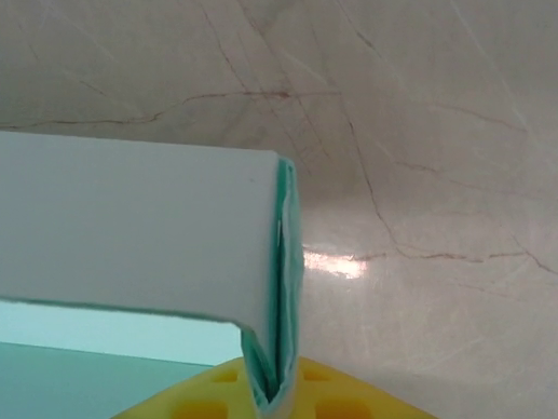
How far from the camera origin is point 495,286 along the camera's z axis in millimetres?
129

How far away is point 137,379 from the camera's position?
0.448ft

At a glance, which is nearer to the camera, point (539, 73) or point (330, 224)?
point (539, 73)

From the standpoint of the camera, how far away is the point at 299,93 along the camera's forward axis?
110 mm

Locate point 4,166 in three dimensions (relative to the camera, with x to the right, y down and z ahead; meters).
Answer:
(-0.054, -0.008, 0.081)

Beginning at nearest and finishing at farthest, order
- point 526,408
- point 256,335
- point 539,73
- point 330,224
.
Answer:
point 256,335
point 539,73
point 330,224
point 526,408

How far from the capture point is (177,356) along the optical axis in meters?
0.140

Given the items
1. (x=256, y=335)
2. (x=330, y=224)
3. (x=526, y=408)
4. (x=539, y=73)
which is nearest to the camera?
(x=256, y=335)

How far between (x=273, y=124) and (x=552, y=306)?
10.1cm

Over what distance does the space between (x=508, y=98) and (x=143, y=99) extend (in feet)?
0.309

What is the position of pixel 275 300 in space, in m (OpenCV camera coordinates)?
(-0.001, 0.015, 0.071)

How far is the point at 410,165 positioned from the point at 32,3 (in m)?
0.107

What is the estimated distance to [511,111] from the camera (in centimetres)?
10.8

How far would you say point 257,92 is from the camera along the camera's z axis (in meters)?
0.111

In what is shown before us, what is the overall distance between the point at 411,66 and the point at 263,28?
38mm

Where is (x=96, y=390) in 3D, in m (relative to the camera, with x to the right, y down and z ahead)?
(-0.059, 0.058, 0.133)

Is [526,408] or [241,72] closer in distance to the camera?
[241,72]

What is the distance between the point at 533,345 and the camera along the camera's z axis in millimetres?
137

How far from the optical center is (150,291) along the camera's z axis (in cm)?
6.4

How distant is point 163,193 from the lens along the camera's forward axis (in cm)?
7.7

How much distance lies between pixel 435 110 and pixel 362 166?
2.3 centimetres

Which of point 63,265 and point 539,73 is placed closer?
point 63,265

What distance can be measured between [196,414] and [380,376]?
0.096 metres
